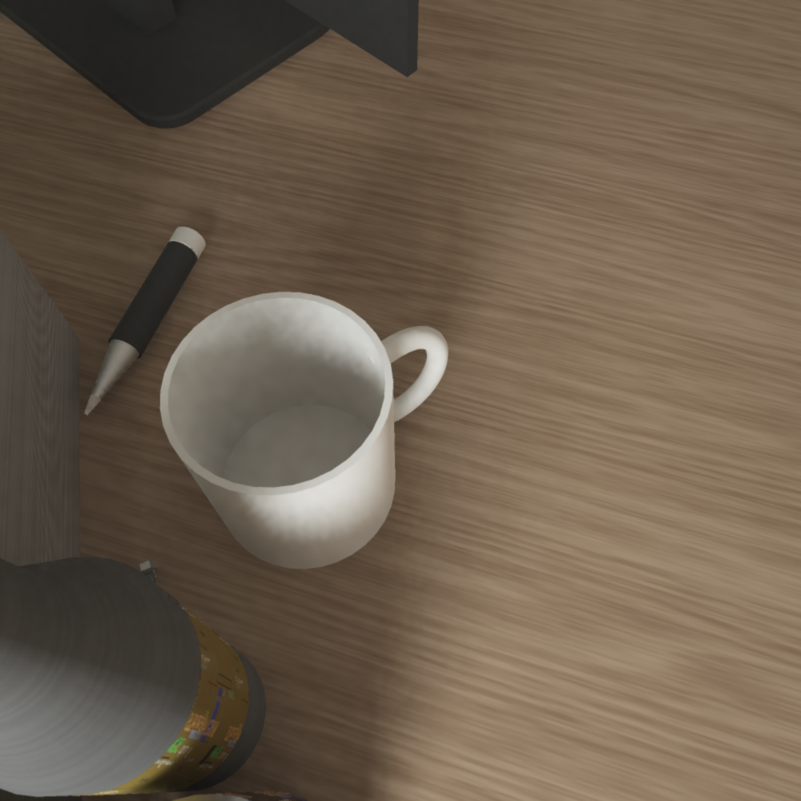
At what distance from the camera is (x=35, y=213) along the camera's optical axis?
1.467 ft

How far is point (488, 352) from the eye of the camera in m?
0.399

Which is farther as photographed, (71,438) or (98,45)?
(98,45)

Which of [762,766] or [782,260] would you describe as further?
[782,260]

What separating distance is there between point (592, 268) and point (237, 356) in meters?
0.222

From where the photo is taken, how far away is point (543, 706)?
31.4 cm

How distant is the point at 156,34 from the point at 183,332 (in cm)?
25.0

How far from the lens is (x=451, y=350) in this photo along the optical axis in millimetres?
400

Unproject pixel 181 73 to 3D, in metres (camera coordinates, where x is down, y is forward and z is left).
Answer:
(-0.223, 0.493, 0.149)

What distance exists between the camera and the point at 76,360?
0.393 m

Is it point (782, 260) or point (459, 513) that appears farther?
point (782, 260)

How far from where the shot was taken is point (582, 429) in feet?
1.236

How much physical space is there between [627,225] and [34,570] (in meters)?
0.383

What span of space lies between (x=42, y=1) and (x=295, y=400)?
39.2 centimetres

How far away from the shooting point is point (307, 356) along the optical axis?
13.21 inches

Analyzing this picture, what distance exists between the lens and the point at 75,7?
52.7 cm

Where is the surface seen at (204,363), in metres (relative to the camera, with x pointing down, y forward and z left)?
(-0.016, 0.304, 0.082)
